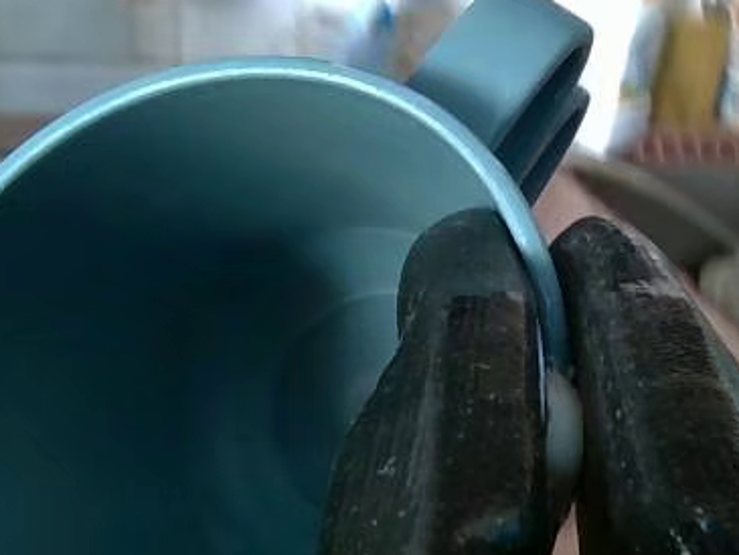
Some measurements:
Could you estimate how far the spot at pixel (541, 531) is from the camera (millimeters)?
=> The camera is 58 mm from the spot at pixel (541, 531).
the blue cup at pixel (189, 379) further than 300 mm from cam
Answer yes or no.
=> No.
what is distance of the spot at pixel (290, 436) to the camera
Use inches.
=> Looks like 6.3 in.
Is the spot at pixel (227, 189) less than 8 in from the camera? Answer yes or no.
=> Yes.
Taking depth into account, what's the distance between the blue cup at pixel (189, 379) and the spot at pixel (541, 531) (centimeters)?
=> I'd say 10.3 cm.
